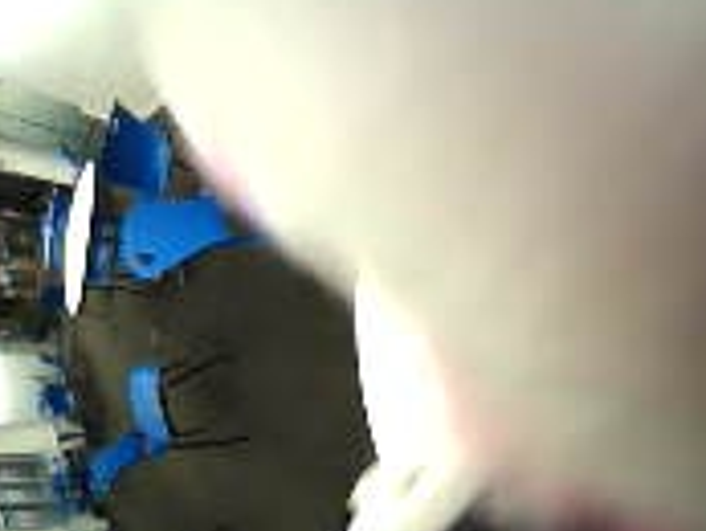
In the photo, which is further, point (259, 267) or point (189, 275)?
point (189, 275)

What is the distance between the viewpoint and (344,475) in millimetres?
1359

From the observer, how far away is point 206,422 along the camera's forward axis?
1936mm

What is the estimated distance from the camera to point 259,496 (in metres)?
1.649

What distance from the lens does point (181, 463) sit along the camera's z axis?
2125 millimetres

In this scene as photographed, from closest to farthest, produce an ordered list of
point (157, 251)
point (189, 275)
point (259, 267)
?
point (157, 251)
point (259, 267)
point (189, 275)

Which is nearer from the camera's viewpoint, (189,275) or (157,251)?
(157,251)

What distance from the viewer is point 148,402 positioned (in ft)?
4.638

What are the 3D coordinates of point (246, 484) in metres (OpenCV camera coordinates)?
(-0.687, 1.405, 1.704)

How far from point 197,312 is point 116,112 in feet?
4.469

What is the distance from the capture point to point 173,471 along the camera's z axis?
2.212m

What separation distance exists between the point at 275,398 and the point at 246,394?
23.8 cm

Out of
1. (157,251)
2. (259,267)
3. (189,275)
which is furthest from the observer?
(189,275)

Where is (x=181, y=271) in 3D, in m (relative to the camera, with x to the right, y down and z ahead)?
(-1.277, 0.067, 2.153)

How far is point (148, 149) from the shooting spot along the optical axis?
1338mm

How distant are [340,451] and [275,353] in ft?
1.964

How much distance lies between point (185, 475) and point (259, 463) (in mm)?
1095

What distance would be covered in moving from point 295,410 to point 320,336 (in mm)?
433

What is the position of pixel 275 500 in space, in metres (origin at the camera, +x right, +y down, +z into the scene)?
(-0.477, 1.411, 1.580)

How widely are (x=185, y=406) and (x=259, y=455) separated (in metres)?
0.820

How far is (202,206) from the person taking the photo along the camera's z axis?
0.854m

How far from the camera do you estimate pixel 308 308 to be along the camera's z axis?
152.7cm
